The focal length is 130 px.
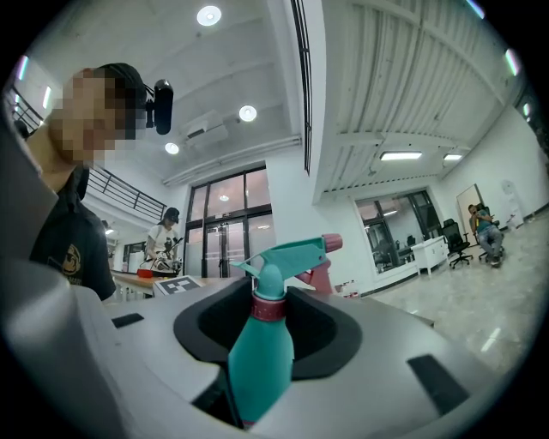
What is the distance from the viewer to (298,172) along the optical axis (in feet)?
11.892

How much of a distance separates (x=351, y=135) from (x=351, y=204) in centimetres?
192.2

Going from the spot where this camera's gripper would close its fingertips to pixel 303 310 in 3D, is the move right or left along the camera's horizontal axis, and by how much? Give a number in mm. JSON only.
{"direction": "right", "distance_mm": 27}

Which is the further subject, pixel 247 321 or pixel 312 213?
pixel 312 213

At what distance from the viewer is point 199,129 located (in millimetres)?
2956

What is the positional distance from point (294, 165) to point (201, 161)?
126.53 inches

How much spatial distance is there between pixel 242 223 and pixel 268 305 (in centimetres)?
384.6

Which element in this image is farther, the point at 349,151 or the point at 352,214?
the point at 352,214

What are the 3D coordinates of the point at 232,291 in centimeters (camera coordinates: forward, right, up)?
(7.6, -2.6, -4.8)

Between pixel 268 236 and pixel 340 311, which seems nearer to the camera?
pixel 340 311

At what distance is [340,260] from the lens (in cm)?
286.7

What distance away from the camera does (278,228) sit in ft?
10.777

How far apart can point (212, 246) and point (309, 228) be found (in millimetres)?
2954

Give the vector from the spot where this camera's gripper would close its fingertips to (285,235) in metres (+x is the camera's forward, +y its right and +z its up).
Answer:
(3.108, 0.339, -0.400)

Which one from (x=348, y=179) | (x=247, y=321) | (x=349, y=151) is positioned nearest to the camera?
(x=247, y=321)

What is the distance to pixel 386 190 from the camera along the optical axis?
315.2cm

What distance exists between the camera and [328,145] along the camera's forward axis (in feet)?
6.210

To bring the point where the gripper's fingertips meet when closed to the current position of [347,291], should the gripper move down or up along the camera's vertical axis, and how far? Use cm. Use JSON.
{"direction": "down", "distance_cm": 174.2}

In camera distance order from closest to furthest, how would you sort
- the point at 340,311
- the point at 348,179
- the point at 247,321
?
1. the point at 340,311
2. the point at 247,321
3. the point at 348,179

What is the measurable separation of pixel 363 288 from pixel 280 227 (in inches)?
102.19

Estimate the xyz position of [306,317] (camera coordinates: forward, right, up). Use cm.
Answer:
(6.9, 2.2, -6.4)

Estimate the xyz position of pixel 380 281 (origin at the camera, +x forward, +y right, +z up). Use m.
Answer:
(2.457, 2.683, -1.595)

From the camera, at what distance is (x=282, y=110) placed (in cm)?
290.6

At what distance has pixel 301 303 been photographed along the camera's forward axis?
0.075 metres

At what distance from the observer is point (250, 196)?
3988 millimetres

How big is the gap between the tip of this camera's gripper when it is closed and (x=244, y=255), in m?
3.662

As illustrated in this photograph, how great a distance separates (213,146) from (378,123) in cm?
429.9
